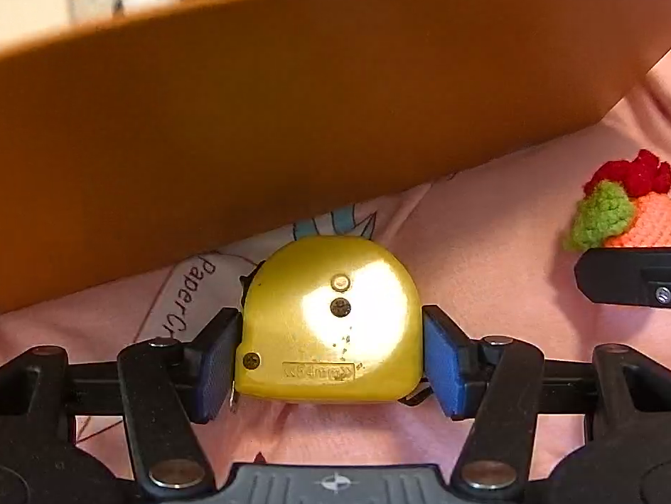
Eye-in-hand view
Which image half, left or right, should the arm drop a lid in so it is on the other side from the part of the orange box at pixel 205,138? right
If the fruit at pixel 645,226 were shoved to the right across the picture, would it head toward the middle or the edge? the edge
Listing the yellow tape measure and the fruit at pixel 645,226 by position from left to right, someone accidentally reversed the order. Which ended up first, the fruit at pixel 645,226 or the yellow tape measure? the fruit
